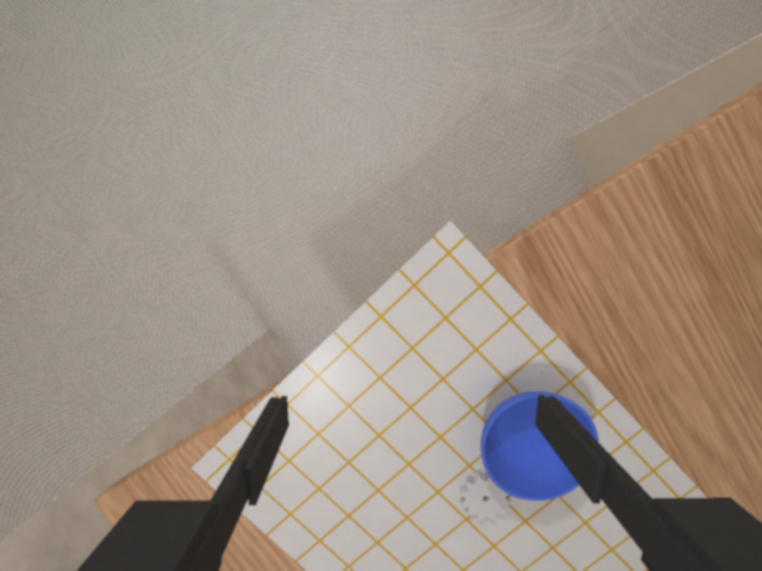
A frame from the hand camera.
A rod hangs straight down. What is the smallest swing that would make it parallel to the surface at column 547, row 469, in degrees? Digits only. 39
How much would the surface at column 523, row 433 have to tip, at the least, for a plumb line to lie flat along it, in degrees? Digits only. 90
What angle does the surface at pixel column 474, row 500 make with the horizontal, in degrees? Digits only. 0
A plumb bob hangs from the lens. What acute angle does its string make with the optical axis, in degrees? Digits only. 8
